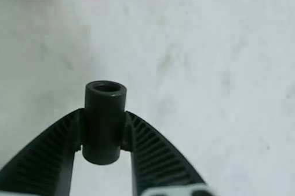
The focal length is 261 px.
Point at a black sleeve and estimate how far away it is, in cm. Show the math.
Position in the image: (104, 115)
Edges: (99, 165), (107, 81)
Apparent size = sqrt((107 - 99)^2 + (165 - 81)^2) = 84 px
True size ≈ 4.3 cm
Depth = focal length * true size / apparent size = 261 * 4.3 / 84 = 13.4 cm
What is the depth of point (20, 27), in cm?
17.2
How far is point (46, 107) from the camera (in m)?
0.18
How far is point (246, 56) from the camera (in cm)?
20.1
